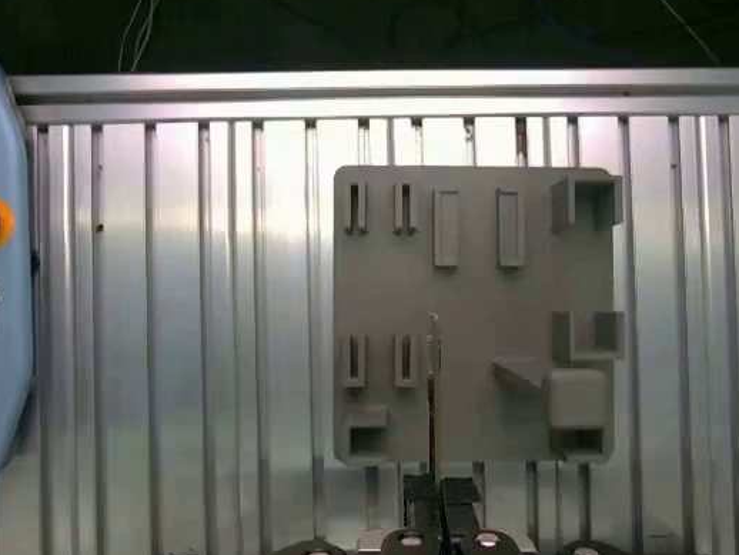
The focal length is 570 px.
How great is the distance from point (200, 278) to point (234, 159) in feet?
0.305

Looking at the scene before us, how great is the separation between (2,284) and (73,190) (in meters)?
0.084

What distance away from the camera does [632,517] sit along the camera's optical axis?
410 mm

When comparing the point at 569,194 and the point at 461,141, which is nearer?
the point at 569,194

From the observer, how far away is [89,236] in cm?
42.8

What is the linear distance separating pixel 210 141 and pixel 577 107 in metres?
0.279

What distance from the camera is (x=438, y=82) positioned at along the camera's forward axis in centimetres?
42.7

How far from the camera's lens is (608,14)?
4.122 feet

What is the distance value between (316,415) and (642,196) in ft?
0.976

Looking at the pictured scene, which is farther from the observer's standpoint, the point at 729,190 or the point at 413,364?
the point at 729,190

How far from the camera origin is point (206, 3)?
4.205ft

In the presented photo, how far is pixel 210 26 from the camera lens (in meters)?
1.278

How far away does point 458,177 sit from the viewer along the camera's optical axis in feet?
1.366

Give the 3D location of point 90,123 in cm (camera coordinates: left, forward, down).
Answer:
(20.8, 43.3, -11.5)

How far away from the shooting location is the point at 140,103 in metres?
0.432

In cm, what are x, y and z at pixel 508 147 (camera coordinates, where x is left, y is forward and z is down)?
(-10.6, 42.4, -9.8)

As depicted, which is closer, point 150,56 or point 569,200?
point 569,200

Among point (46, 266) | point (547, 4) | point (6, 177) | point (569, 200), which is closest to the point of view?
point (569, 200)

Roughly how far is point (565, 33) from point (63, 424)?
125.5 centimetres

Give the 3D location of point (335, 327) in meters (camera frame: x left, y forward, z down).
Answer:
(0.024, 0.413, 0.036)

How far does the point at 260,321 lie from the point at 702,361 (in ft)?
1.102

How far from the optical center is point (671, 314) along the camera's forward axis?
0.416 meters

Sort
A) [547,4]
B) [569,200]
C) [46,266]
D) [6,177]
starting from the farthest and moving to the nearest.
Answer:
[547,4]
[46,266]
[6,177]
[569,200]
